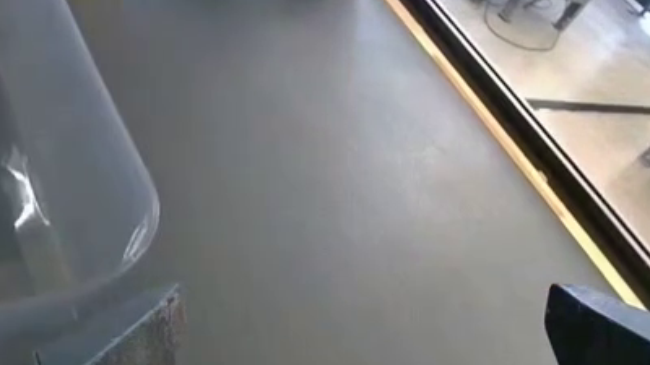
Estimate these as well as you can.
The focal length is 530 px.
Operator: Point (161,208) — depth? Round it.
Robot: 9 inches.
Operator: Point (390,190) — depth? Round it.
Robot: 12 inches.
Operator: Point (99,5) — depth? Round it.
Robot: 12 inches.
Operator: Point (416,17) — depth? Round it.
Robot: 19 inches.
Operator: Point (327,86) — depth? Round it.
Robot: 14 inches.
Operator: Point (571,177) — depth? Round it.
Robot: 15 inches.
